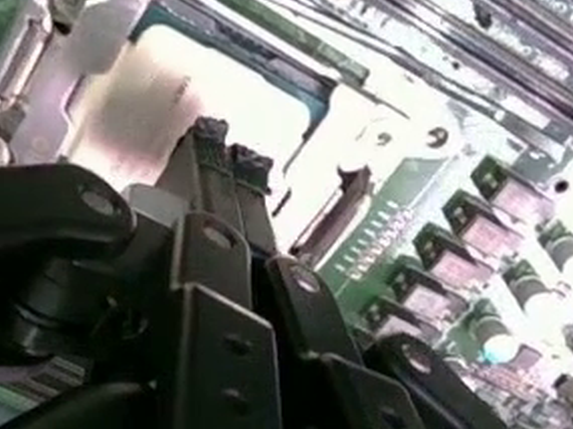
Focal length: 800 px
The camera sees the spot at pixel <417, 343> at a depth of 128 mm.
Taking depth into account, the spot at pixel <376, 236> and the spot at pixel <194, 168> are 62 mm apart.
The spot at pixel <469, 15> and the spot at pixel <433, 154> are 30 mm apart.
The spot at pixel <119, 29> lies at a distance from the spot at pixel <417, 343> of about 80 mm.
The spot at pixel <433, 154> lies at roughly 179 mm from the camera.
The range from the camera to the spot at pixel <194, 168> is 141 mm.
